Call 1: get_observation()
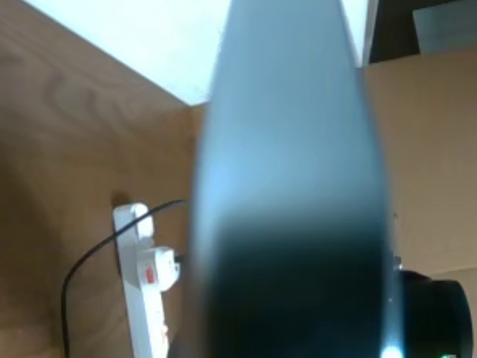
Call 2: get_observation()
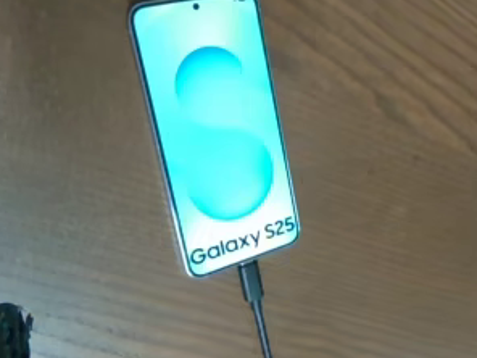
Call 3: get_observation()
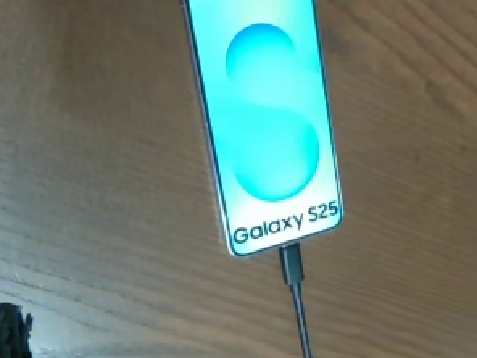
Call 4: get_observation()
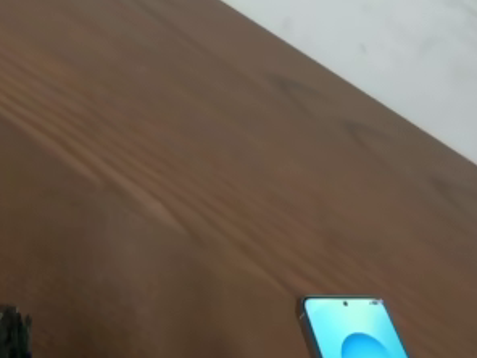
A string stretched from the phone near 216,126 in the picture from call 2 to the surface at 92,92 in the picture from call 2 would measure 6.5 cm.
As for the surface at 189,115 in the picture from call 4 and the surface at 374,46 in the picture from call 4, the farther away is the surface at 374,46 in the picture from call 4.
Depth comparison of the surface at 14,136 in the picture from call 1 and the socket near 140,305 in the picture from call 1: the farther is the socket near 140,305 in the picture from call 1.
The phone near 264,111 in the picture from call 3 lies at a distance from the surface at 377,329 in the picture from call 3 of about 16.4 cm.
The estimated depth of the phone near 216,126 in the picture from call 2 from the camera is 28.1 cm.
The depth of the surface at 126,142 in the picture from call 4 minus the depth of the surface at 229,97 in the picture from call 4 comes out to -10.4 cm.
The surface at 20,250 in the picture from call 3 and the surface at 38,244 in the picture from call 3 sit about 0.8 cm from each other.
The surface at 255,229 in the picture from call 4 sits 36.0 cm from the camera.
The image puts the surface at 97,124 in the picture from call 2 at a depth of 26.3 cm.
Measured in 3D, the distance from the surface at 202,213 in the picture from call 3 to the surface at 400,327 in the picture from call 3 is 16.1 cm.
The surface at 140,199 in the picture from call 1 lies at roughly 75.3 cm from the camera.
